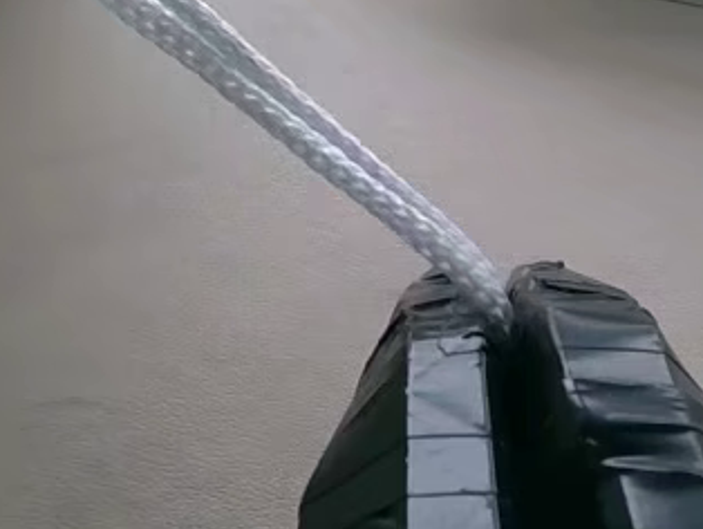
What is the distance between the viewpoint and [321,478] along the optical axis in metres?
0.069

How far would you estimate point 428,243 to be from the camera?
0.086 meters

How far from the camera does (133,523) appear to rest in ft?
0.347

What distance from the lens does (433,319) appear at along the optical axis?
0.079 meters

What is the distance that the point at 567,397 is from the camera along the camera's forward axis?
0.066 metres

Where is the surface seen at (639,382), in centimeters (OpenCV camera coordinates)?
(2.2, 0.9, 6.5)

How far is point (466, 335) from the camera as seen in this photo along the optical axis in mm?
75

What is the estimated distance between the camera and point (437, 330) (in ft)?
0.252

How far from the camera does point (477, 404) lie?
0.216 feet

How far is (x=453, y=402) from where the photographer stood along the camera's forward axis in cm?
6.6
